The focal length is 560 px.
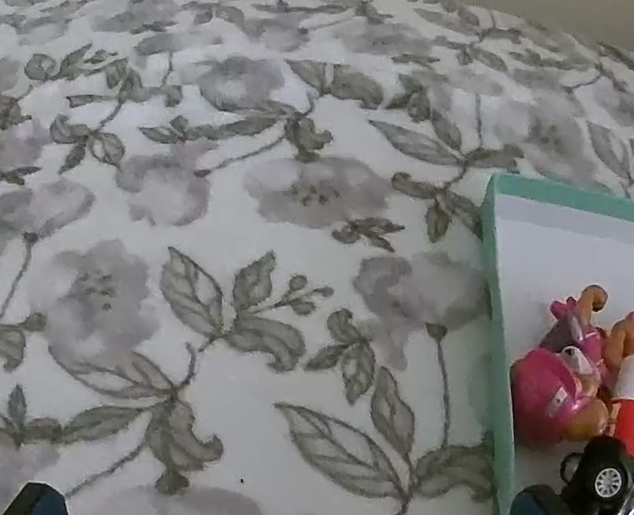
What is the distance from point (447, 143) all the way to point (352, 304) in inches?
5.46

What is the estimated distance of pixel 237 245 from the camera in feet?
0.89

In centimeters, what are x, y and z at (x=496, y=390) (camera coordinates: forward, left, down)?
(21.8, -7.6, 5.4)

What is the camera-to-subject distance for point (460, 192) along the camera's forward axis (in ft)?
1.00

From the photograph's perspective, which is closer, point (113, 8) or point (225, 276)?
point (225, 276)

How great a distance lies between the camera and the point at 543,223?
290 mm

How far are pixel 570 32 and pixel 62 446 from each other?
20.93 inches

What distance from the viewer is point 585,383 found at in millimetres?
196

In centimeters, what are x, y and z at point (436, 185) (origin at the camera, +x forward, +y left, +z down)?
(30.8, -6.8, -4.2)

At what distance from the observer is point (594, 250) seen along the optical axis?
0.28 meters

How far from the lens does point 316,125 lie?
334mm

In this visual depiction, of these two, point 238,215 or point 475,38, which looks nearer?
point 238,215

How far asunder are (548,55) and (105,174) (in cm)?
36.5

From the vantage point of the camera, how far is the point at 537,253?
0.28m

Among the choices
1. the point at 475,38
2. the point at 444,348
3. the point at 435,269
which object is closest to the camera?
the point at 444,348

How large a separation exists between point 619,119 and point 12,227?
0.42 metres

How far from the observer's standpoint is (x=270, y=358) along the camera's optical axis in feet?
0.77

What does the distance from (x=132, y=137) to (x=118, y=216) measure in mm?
66

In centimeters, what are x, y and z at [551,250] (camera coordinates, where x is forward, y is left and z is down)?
(28.1, -12.6, -0.7)

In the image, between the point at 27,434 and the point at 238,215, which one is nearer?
the point at 27,434

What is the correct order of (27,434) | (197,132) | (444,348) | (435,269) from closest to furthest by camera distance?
1. (27,434)
2. (444,348)
3. (435,269)
4. (197,132)

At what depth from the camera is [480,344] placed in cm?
24.5

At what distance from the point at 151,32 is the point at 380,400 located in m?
0.34
